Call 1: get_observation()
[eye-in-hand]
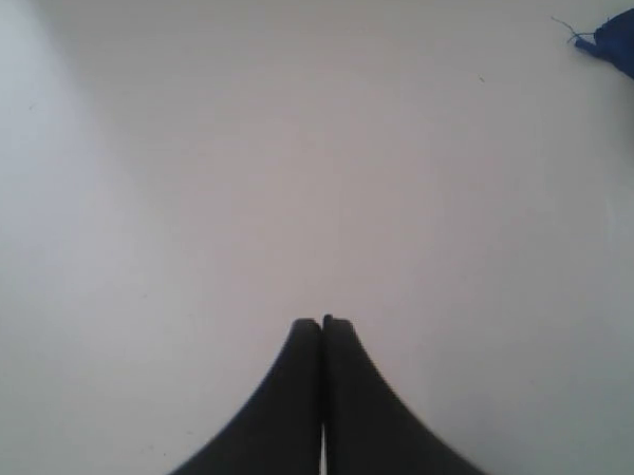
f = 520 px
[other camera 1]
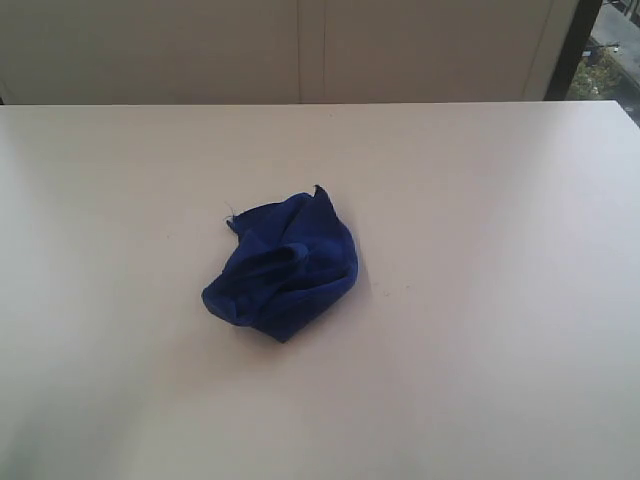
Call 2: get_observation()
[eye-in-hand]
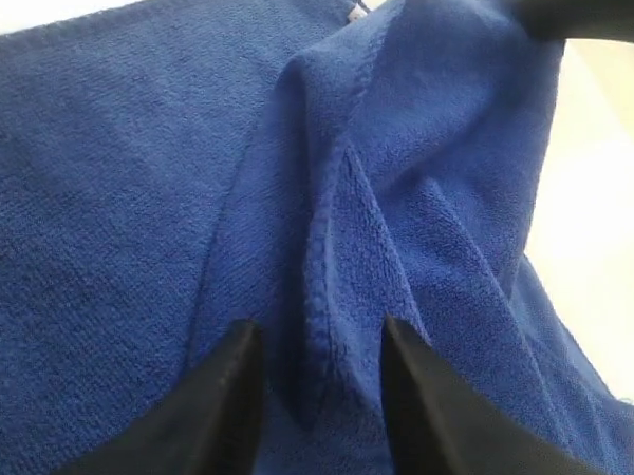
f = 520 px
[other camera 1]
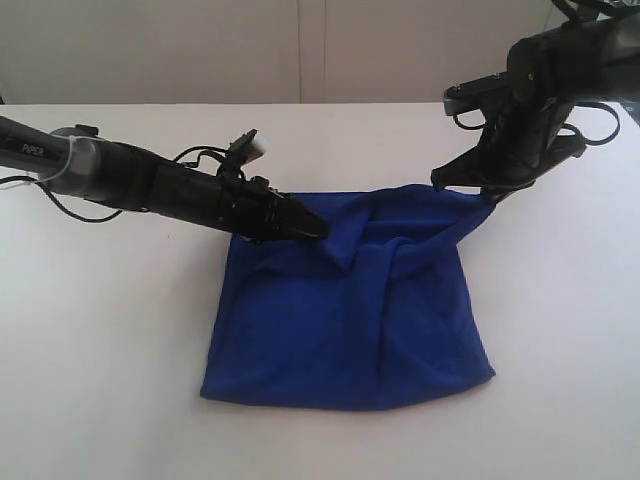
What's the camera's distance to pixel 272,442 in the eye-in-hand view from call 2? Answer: It's roughly 134 mm from the lens.
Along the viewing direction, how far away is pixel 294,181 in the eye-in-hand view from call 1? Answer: That's 337 mm.
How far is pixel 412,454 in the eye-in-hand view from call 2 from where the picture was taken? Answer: It's roughly 100 mm from the lens.
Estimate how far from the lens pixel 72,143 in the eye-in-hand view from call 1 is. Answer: Somewhere near 400 mm.
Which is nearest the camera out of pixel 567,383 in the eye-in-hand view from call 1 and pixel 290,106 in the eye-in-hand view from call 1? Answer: Pixel 567,383 in the eye-in-hand view from call 1 is closer.
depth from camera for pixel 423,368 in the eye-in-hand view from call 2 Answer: About 100 mm from the camera.
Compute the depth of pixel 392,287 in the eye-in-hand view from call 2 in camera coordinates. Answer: That's 152 mm.
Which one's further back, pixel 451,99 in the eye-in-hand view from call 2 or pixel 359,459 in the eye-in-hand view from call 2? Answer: Pixel 451,99 in the eye-in-hand view from call 2 lies farther out.
